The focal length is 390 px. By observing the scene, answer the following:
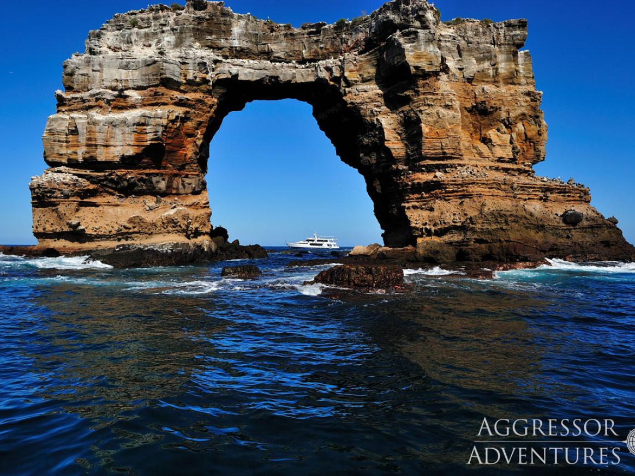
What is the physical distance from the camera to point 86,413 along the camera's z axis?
468 centimetres

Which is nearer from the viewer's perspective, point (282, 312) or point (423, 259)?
point (282, 312)

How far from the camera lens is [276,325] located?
9435mm

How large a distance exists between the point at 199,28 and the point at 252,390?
31.3 metres

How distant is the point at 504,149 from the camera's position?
29158mm

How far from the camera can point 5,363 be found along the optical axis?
21.1ft

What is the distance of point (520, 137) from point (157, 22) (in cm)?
2889

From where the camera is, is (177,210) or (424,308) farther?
(177,210)

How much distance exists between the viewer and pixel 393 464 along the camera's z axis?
148 inches

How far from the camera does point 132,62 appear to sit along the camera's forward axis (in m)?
28.3

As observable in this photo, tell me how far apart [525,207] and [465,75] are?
11.2 metres

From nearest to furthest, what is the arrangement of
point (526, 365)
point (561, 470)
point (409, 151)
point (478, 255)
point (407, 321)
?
1. point (561, 470)
2. point (526, 365)
3. point (407, 321)
4. point (478, 255)
5. point (409, 151)

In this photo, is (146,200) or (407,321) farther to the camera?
(146,200)

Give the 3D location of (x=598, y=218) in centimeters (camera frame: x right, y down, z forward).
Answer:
(1832, -128, 2590)

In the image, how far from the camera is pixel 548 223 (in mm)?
24984

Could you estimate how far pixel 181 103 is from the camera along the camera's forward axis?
28.5 metres

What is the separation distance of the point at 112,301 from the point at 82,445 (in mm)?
9135

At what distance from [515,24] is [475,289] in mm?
24830

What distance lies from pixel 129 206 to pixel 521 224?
2630 cm

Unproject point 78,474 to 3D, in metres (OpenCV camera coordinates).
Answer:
(-2.15, 2.14, 3.48)

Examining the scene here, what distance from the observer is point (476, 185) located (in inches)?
1007

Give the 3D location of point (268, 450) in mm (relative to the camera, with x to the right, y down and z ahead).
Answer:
(-504, 2166, 3967)

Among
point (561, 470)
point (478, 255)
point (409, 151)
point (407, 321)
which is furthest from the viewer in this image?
point (409, 151)
